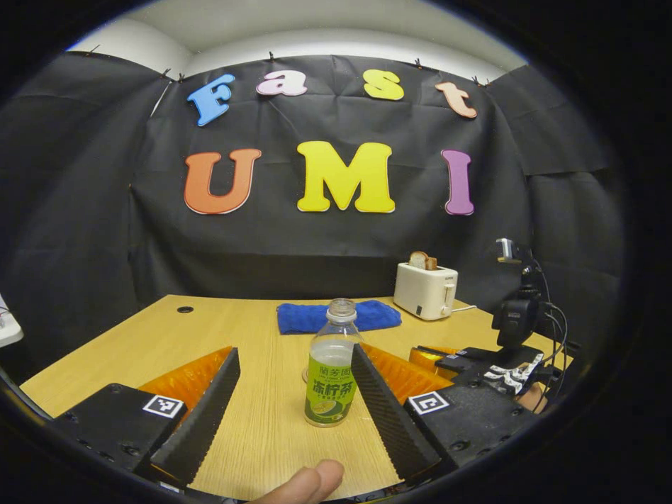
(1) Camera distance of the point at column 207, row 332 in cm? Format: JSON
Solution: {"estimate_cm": 41.7}
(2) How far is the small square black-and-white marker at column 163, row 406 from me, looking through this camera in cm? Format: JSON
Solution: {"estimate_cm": 4.6}
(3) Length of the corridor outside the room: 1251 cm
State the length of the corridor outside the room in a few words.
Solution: 1251 cm
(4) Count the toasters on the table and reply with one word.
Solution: One
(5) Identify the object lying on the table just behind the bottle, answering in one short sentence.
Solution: It is a folded blue cloth.
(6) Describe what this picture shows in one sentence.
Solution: A fisheye view shows a gripper with two black-and-orange jaws around a plastic bottle with a green label on a wooden table, with a blue cloth, a toaster holding bread and colourful letters on a black backdrop behind it.
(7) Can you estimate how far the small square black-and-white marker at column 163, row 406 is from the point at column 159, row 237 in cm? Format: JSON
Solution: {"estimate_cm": 82.6}
